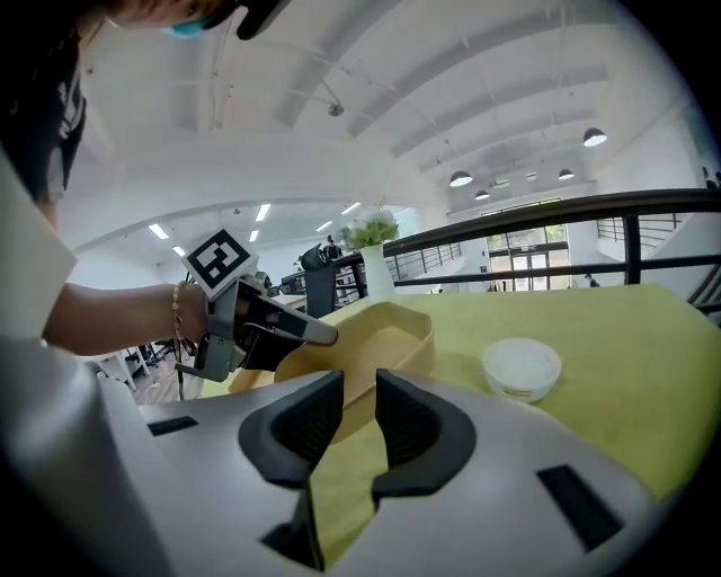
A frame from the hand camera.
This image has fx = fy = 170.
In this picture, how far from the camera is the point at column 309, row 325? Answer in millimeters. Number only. 178
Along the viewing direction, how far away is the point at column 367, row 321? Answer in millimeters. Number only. 218
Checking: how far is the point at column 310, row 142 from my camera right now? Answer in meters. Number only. 2.576
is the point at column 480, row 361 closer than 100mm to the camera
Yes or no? no
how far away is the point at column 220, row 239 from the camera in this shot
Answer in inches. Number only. 5.7
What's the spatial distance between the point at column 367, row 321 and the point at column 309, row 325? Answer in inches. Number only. 3.0
